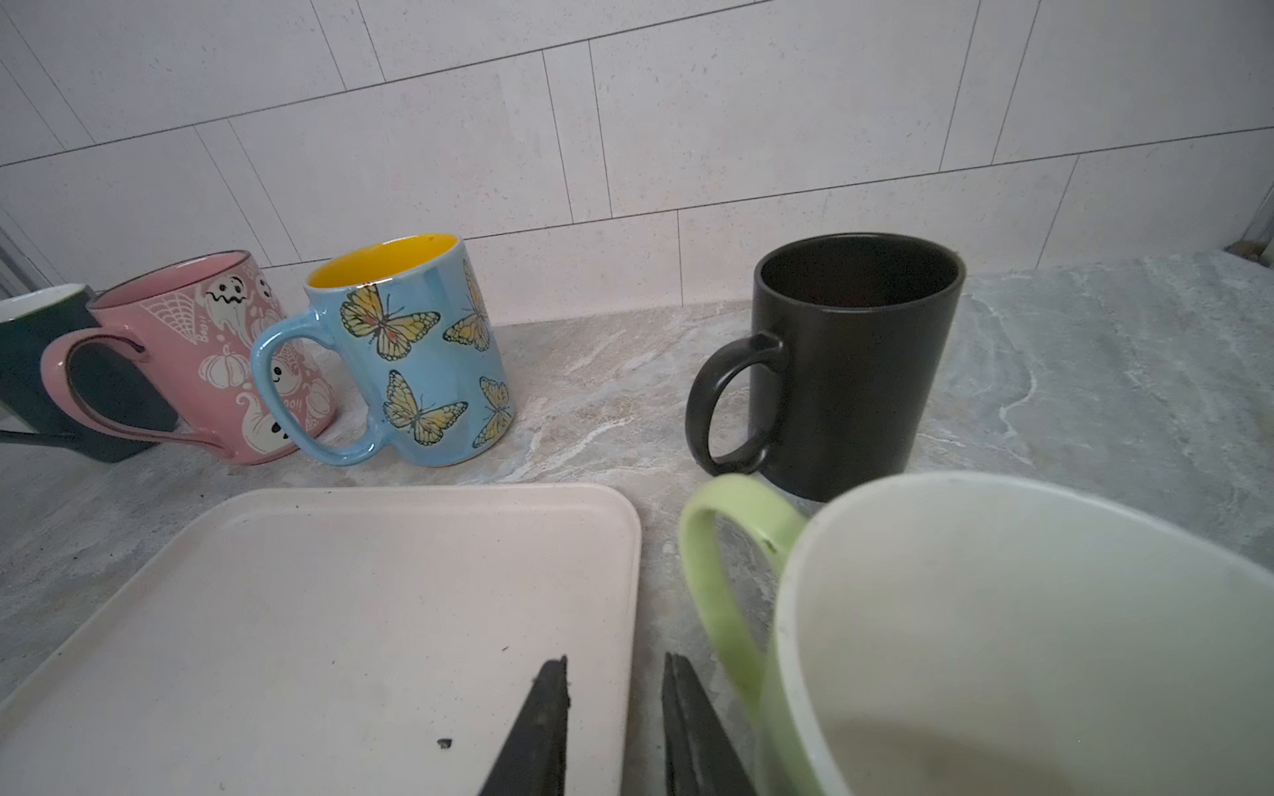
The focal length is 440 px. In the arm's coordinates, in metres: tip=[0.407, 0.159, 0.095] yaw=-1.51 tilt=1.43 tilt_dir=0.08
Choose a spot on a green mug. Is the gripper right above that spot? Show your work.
Green mug: at (1090, 609)
Going straight down, the gripper lands: below the picture
Offset right in the picture ≈ 0.096 m
Offset up in the picture ≈ 0.003 m
Picture right, in the arm's axes = (cos(yaw), sin(yaw)) = (cos(-1.51), sin(-1.51)) = (0.061, -0.998)
Picture up, in the arm's axes = (-sin(yaw), cos(yaw)) = (0.998, 0.061)
Move = offset right × picture right + offset up × picture up = 0.096 × (0.061, -0.998) + 0.003 × (0.998, 0.061) = (0.009, -0.096) m
Goal = tip + move = (0.407, 0.159) + (0.009, -0.096) = (0.416, 0.063) m
Distance to move = √(0.009² + (-0.096)²) = 0.096 m
Lined up (within 0.02 m)? 0.096 ≥ 0.02, so no
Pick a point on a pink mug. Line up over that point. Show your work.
Pink mug: at (183, 319)
Going straight down, the gripper lands: below the picture
Offset right in the picture ≈ -0.246 m
Offset up in the picture ≈ 0.205 m
Picture right, in the arm's axes = (cos(yaw), sin(yaw)) = (cos(-1.51), sin(-1.51)) = (0.061, -0.998)
Picture up, in the arm's axes = (-sin(yaw), cos(yaw)) = (0.998, 0.061)
Move = offset right × picture right + offset up × picture up = -0.246 × (0.061, -0.998) + 0.205 × (0.998, 0.061) = (0.190, 0.258) m
Goal = tip + move = (0.407, 0.159) + (0.190, 0.258) = (0.597, 0.417) m
Distance to move = √(0.190² + 0.258²) = 0.320 m
Lined up to begin with (within 0.02 m)? 0.320 ≥ 0.02, so no
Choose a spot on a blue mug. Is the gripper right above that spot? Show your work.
Blue mug: at (395, 310)
Going straight down, the gripper lands: below the picture
Offset right in the picture ≈ -0.104 m
Offset up in the picture ≈ 0.171 m
Picture right, in the arm's axes = (cos(yaw), sin(yaw)) = (cos(-1.51), sin(-1.51)) = (0.061, -0.998)
Picture up, in the arm's axes = (-sin(yaw), cos(yaw)) = (0.998, 0.061)
Move = offset right × picture right + offset up × picture up = -0.104 × (0.061, -0.998) + 0.171 × (0.998, 0.061) = (0.164, 0.114) m
Goal = tip + move = (0.407, 0.159) + (0.164, 0.114) = (0.571, 0.273) m
Distance to move = √(0.164² + 0.114²) = 0.200 m
Lined up (within 0.02 m)? 0.200 ≥ 0.02, so no
